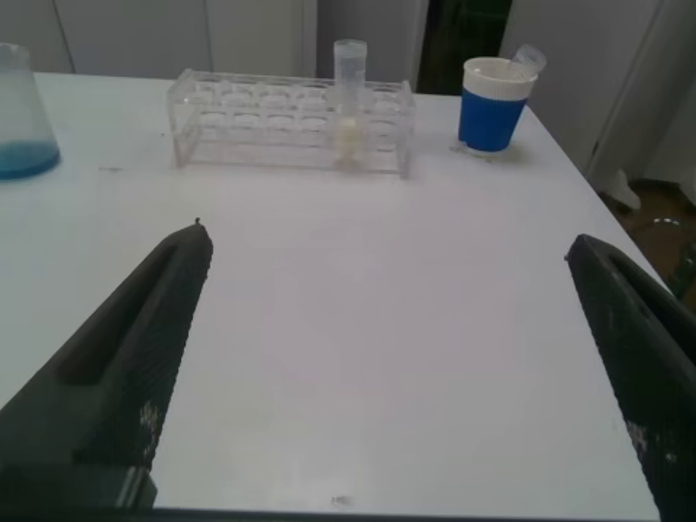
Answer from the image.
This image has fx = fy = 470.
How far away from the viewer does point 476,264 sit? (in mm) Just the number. 387
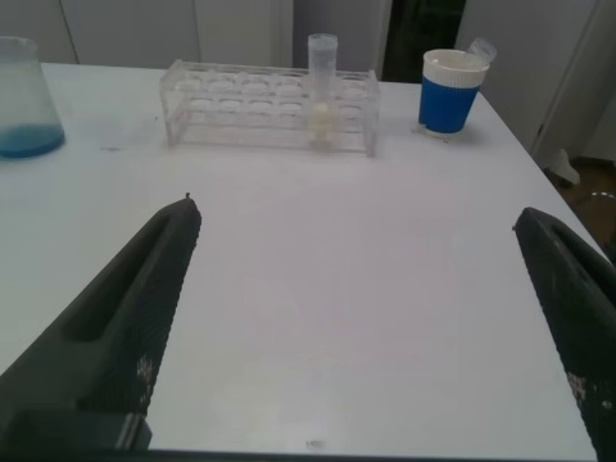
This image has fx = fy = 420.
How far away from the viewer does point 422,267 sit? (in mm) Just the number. 348
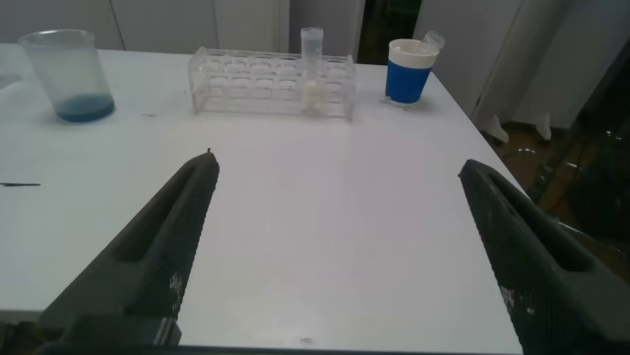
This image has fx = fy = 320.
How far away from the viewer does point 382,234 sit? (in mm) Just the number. 322
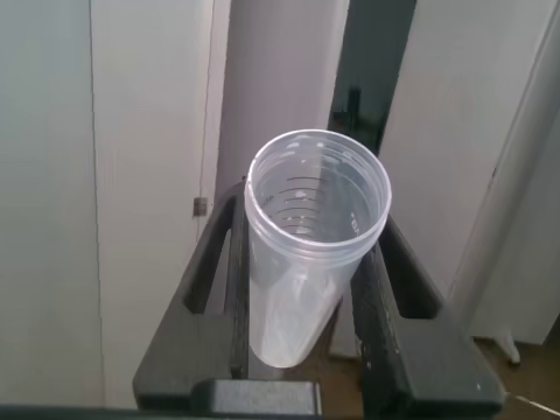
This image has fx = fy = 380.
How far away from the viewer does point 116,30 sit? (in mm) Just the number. 842
